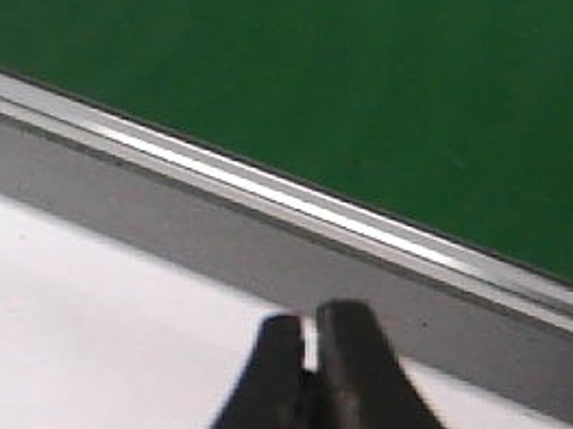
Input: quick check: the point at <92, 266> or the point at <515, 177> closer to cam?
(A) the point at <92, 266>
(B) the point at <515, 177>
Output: B
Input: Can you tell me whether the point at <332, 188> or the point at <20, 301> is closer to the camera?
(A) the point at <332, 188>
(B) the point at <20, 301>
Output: A
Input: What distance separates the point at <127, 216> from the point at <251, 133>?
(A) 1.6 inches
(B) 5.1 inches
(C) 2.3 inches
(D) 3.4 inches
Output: D
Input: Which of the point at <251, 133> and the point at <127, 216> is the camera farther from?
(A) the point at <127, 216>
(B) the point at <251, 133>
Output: A
